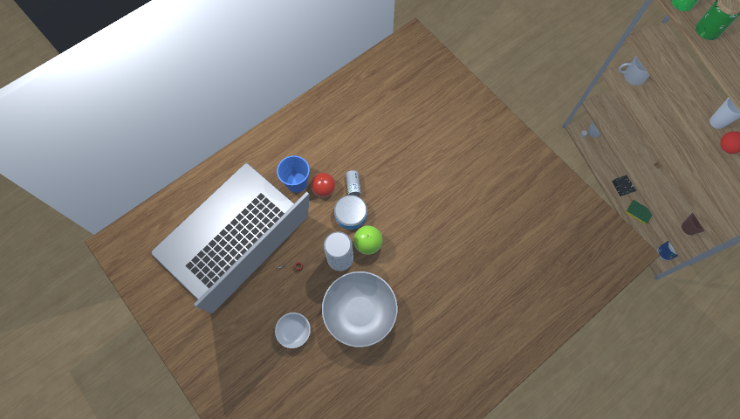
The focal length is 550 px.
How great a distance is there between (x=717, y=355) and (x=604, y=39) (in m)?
1.469

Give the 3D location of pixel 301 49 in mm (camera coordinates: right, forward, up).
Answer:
(-197, 1583, 462)

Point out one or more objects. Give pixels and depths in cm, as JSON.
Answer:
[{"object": "battery", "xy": [352, 182], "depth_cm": 142.5}, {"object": "can", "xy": [339, 250], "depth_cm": 126.9}, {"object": "laptop", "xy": [229, 236], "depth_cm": 139.5}, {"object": "bowl", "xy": [292, 330], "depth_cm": 132.2}]

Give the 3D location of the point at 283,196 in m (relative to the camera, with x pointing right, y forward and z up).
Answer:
(-0.227, 1.434, 0.033)

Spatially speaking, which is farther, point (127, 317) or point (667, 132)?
point (127, 317)

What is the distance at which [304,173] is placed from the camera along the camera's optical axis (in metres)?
1.452

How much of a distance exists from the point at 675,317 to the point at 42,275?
2514 mm

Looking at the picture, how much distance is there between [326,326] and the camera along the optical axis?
128.3 cm

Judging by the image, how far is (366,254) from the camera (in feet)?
4.494

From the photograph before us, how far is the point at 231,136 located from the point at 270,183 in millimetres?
331

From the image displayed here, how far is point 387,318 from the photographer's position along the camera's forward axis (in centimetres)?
131.8

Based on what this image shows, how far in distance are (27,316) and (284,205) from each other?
1.397 metres

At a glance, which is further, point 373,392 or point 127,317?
point 127,317

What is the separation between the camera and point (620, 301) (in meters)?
2.165

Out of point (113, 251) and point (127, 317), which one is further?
point (127, 317)

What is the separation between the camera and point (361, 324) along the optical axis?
4.352ft

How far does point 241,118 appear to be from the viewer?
64.90 inches

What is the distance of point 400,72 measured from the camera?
158.3 centimetres
